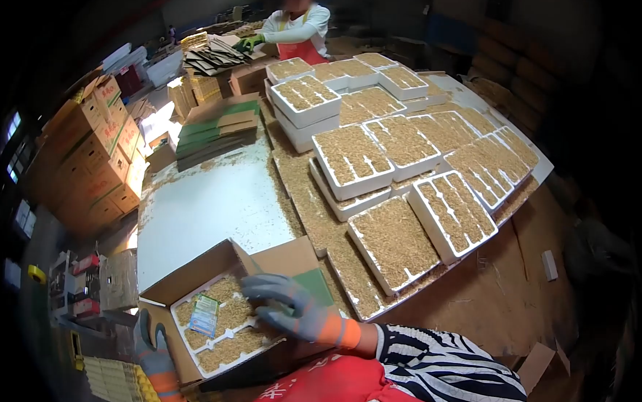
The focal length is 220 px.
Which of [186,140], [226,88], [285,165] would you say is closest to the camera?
[285,165]

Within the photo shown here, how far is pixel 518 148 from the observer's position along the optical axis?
679mm

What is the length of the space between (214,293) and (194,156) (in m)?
0.841

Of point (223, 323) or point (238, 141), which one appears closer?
point (223, 323)

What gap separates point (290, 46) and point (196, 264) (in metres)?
1.298

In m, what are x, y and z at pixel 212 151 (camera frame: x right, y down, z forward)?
(-0.550, -0.245, 1.012)

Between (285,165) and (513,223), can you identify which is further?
(513,223)

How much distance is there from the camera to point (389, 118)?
2.557 feet

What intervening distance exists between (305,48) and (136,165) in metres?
2.298

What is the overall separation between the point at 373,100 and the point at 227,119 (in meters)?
0.722

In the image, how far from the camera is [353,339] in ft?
0.940

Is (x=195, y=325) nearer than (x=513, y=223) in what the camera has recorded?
Yes

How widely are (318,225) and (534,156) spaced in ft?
3.348

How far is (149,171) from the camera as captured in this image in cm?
105.3

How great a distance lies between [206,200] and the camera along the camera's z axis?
900 mm

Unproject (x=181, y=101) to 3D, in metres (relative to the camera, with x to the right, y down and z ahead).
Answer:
(-2.556, -1.776, 3.166)

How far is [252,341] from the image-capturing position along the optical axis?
36.3 cm

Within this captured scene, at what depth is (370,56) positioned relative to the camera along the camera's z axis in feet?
3.992

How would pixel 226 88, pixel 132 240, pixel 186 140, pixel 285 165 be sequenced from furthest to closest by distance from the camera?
pixel 226 88 → pixel 132 240 → pixel 186 140 → pixel 285 165

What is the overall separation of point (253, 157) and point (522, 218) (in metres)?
2.607

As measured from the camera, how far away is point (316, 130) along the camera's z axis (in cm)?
79.4

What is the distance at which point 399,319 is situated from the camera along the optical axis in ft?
3.948

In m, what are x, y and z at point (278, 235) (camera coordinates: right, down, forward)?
(-0.148, 0.121, 0.771)
